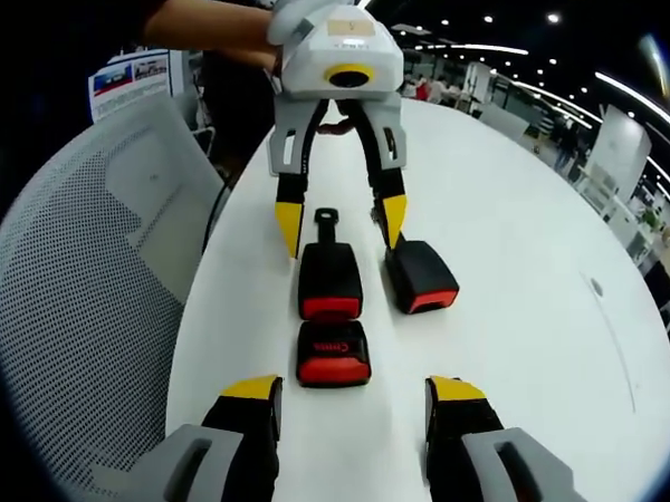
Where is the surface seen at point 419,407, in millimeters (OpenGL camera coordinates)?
(64, -119, -144)

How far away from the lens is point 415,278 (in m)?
0.192

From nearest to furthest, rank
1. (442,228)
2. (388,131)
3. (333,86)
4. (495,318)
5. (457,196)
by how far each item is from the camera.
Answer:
(333,86) → (388,131) → (495,318) → (442,228) → (457,196)

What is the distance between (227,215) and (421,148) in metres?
0.460

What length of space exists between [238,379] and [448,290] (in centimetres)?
18.7

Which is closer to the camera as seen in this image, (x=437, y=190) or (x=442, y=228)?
(x=442, y=228)

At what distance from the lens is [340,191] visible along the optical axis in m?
0.341

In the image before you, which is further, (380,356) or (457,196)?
(457,196)

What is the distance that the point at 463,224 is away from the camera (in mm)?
306

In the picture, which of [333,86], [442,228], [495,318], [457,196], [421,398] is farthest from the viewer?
[457,196]

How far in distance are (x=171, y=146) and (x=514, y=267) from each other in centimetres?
49.6

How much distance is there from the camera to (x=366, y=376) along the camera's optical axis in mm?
143

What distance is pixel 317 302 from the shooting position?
17.6cm

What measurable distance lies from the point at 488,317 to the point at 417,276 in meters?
0.099

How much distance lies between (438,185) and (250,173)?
0.328m

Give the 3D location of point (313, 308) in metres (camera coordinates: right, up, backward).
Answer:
(-0.017, -0.044, -0.177)

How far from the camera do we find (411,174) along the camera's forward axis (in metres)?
0.398

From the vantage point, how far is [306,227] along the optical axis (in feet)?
0.923

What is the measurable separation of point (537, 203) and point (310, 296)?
1.885ft

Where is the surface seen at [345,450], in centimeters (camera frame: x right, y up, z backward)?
(0.6, -13.8, -12.2)

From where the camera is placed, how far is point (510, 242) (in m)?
0.288

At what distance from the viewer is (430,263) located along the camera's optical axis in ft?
0.670

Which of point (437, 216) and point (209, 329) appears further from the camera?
point (437, 216)
